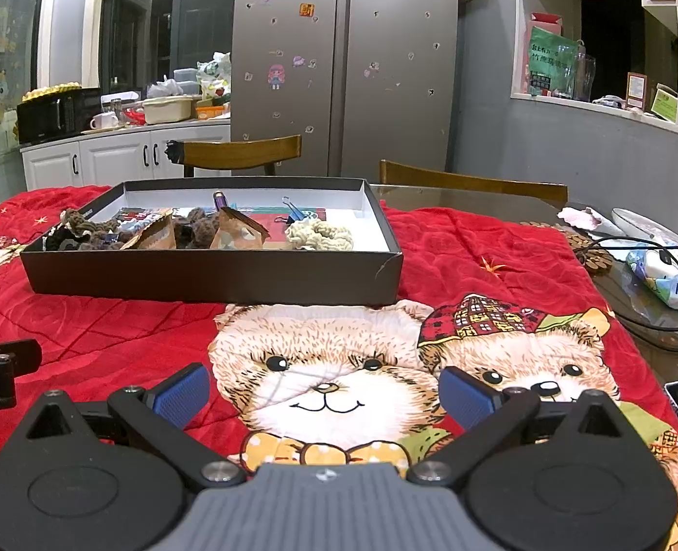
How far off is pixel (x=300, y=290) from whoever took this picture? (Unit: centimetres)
25.3
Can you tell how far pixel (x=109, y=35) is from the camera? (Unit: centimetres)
164.4
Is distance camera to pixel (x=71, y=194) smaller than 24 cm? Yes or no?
no
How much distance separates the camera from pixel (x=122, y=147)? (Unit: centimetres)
158.6
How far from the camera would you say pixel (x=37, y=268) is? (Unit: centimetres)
23.1
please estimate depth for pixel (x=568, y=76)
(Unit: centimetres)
88.8
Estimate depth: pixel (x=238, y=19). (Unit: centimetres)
111.9
